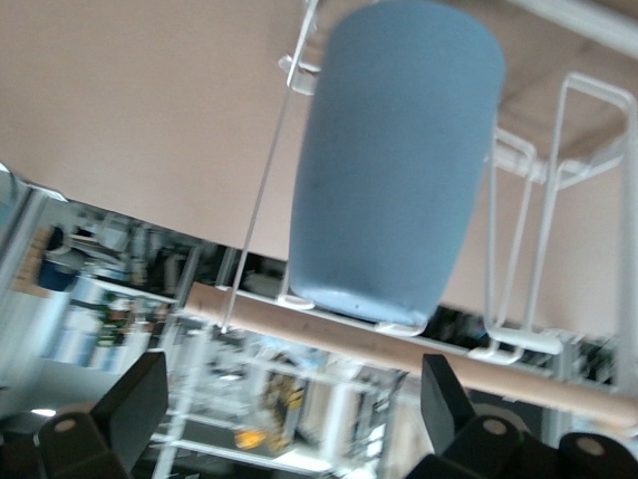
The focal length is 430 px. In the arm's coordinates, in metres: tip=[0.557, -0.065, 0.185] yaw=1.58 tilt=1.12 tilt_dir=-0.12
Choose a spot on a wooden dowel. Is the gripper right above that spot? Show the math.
Wooden dowel: at (340, 334)
Spot straight below the gripper: (387, 10)
Gap right in the image ≈ 0.014 m (measured parallel to the ground, though from here the point appears left of the landing spot)
Gap up in the image ≈ -0.020 m
Image right, in the arm's axes = (cos(yaw), sin(yaw)) = (cos(1.58), sin(1.58)) = (-0.009, 1.000)
Image up, in the arm's axes = (-sin(yaw), cos(yaw)) = (-1.000, -0.009)
Move = gap right × image right + gap up × image up = 0.014 × (-0.009, 1.000) + (-0.020) × (-1.000, -0.009) = (0.020, 0.014) m
Target = tip + move = (0.557, -0.065) + (0.020, 0.014) = (0.577, -0.051) m
Distance to move = √(0.020² + 0.014²) = 0.024 m
Lined up (within 0.02 m)? 0.024 ≥ 0.02, so no
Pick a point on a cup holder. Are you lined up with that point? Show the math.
Cup holder: at (631, 233)
Spot straight below the gripper: (387, 10)
Gap right in the image ≈ 0.152 m
Gap up in the image ≈ -0.040 m
Image right, in the arm's axes = (cos(yaw), sin(yaw)) = (cos(1.58), sin(1.58)) = (-0.009, 1.000)
Image up, in the arm's axes = (-sin(yaw), cos(yaw)) = (-1.000, -0.009)
Move = gap right × image right + gap up × image up = 0.152 × (-0.009, 1.000) + (-0.040) × (-1.000, -0.009) = (0.039, 0.152) m
Target = tip + move = (0.557, -0.065) + (0.039, 0.152) = (0.596, 0.087) m
Distance to move = √(0.039² + 0.152²) = 0.157 m
Lined up (within 0.02 m)? 0.157 ≥ 0.02, so no
